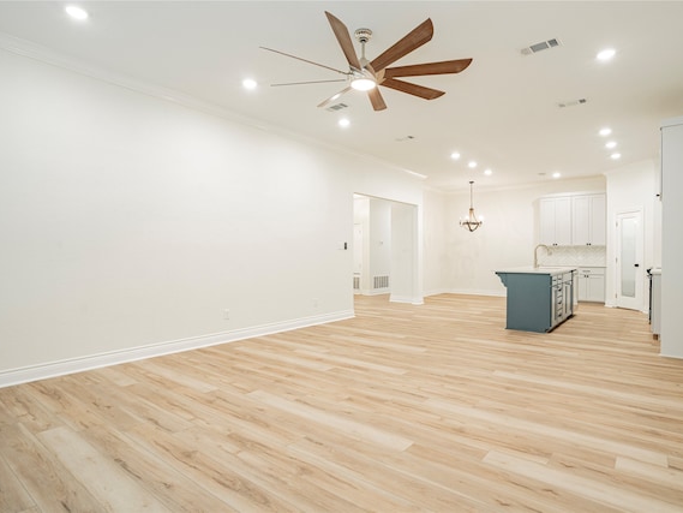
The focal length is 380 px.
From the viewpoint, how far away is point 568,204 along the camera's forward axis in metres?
9.34

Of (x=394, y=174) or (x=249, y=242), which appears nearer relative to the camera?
(x=249, y=242)

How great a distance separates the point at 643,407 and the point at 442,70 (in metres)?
2.99

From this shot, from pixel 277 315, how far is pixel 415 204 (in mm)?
4776

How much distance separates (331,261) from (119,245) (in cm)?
335

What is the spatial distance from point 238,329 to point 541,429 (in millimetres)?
3892

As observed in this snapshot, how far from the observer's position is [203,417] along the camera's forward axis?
107 inches

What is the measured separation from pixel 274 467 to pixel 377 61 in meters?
2.86

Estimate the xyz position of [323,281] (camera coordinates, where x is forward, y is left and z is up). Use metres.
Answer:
(6.51, 0.30, -0.43)

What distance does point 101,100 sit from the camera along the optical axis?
4070 mm

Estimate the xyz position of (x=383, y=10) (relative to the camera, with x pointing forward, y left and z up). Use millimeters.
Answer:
(3010, -333, 1937)

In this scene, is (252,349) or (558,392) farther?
(252,349)

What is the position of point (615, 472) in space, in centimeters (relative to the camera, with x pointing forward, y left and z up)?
(192, -140, -111)

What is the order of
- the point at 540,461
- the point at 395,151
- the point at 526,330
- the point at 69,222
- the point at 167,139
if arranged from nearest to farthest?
1. the point at 540,461
2. the point at 69,222
3. the point at 167,139
4. the point at 526,330
5. the point at 395,151

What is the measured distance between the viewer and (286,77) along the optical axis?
4.19 metres

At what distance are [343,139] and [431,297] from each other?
5.58 meters

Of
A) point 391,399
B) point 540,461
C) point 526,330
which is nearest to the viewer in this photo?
point 540,461

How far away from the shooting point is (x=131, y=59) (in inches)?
152

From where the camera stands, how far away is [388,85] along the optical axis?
11.3 feet

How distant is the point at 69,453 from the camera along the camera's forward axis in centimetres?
225

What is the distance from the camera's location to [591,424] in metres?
2.49

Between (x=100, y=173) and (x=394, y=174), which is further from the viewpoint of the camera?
(x=394, y=174)

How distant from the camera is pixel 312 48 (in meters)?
3.60
